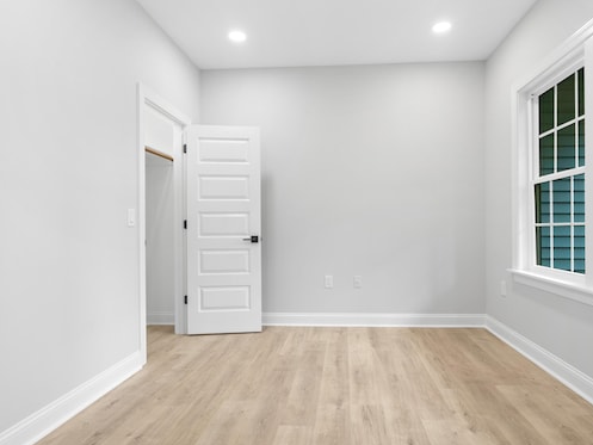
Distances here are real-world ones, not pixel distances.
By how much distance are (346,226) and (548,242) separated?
1.87 metres

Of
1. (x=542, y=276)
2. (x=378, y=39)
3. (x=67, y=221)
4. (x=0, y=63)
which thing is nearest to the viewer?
(x=0, y=63)

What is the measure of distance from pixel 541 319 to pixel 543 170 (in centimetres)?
119

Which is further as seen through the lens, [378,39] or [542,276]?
[378,39]

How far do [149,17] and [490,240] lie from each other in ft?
12.0

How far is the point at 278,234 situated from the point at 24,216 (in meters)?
2.50

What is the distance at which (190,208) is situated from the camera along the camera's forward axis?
12.7 ft

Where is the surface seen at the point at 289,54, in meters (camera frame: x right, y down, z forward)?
(-0.06, -1.67, 3.92)

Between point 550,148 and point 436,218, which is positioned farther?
point 436,218

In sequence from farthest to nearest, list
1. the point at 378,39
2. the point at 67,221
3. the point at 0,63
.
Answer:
the point at 378,39, the point at 67,221, the point at 0,63

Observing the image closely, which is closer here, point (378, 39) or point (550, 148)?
point (550, 148)

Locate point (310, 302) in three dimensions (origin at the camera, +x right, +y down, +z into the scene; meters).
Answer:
(0.16, 0.85, 4.17)

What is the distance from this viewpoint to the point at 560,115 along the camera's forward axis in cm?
281

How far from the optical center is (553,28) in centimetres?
268

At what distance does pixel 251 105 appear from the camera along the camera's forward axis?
4.27m

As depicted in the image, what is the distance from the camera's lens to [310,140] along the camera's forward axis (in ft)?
13.8

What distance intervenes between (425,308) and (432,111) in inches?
81.6

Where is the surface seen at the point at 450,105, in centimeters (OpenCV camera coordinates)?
(162, -123, 401)

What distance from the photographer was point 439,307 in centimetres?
401

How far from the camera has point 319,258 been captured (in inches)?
164

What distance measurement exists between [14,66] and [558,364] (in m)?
3.57

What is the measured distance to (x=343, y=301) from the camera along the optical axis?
13.6ft

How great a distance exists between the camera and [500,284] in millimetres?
3553
